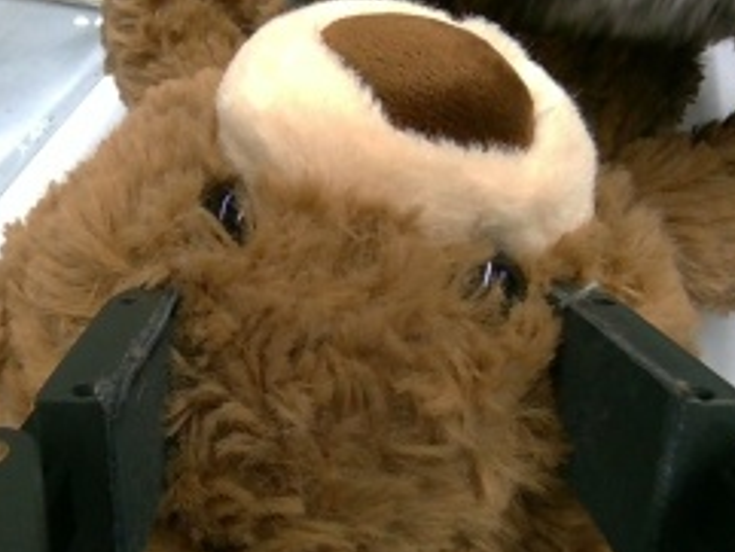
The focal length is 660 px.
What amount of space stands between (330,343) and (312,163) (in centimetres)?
3.0

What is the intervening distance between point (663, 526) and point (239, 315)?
55mm

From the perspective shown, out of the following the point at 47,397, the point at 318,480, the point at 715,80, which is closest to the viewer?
the point at 47,397

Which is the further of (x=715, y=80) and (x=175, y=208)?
(x=715, y=80)

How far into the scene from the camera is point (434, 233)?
105 millimetres

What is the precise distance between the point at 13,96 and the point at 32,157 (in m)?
0.043

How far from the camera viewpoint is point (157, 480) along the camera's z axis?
7.9 cm

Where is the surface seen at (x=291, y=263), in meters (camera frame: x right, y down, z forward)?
(-0.011, -0.002, 0.091)

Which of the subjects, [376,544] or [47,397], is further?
[376,544]

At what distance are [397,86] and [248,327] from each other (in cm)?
4.1

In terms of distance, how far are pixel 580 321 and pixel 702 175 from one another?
0.103 m

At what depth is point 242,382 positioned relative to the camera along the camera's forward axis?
3.38 inches

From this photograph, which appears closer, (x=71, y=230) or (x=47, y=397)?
(x=47, y=397)

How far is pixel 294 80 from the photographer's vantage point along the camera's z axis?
10.6cm

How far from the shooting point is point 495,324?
0.095 meters

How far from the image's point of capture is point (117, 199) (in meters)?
0.098

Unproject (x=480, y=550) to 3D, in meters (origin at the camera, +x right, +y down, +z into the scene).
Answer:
(0.014, 0.036, 0.087)

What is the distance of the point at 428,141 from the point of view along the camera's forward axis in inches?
4.09

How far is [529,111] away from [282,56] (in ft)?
0.123

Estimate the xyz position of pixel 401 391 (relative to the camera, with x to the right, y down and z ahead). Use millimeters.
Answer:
(4, 15, 86)

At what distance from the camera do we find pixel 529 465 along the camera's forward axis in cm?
9.1

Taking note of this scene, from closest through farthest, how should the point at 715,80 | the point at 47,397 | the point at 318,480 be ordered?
the point at 47,397 → the point at 318,480 → the point at 715,80

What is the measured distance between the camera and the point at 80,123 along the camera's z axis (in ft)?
0.873
